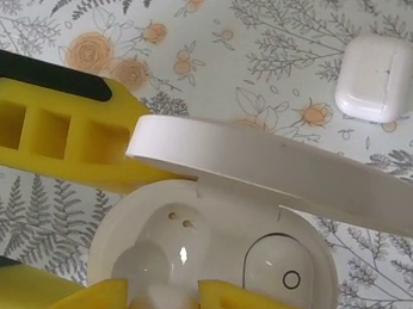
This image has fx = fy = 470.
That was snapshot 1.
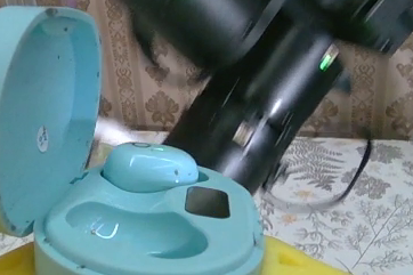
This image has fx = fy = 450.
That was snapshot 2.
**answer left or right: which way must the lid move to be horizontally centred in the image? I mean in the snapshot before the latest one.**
Left.

